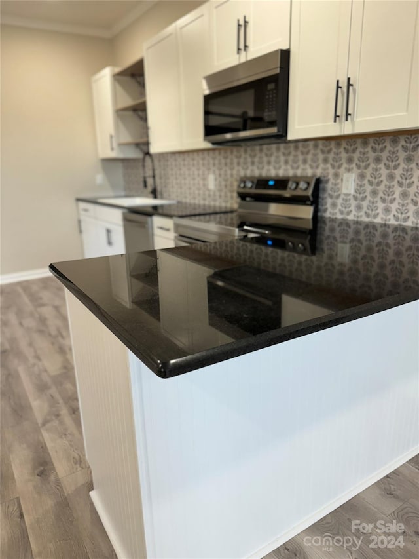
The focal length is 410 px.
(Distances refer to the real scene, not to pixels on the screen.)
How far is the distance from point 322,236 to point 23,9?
3.79m

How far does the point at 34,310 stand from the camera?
3.57 metres

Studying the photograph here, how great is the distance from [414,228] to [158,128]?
7.28 feet

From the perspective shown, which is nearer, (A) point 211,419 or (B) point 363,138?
(A) point 211,419

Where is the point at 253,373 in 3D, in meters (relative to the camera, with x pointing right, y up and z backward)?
(0.11, -0.24, -1.03)

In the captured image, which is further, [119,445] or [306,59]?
[306,59]

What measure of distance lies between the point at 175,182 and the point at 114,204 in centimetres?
63

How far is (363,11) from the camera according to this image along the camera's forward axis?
5.36 ft

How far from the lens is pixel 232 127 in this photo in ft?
8.02

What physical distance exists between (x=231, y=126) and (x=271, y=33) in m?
0.54

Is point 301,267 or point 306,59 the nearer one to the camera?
point 301,267

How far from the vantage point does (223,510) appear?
43.7 inches

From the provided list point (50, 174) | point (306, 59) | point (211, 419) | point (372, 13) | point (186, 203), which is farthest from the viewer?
point (50, 174)

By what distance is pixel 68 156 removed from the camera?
461cm

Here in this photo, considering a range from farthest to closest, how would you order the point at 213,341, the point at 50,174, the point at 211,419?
the point at 50,174 → the point at 211,419 → the point at 213,341

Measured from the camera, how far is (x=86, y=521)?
143 cm

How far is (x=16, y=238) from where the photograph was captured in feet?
14.7

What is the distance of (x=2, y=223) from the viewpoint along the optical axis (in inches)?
173

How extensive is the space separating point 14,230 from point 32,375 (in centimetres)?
252

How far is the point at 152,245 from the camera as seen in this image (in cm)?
315

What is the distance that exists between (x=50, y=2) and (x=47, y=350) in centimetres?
314

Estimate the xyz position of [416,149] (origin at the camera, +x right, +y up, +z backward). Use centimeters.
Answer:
(94, 59, -184)

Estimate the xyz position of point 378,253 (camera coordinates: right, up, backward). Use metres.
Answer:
(0.63, 0.10, -1.52)
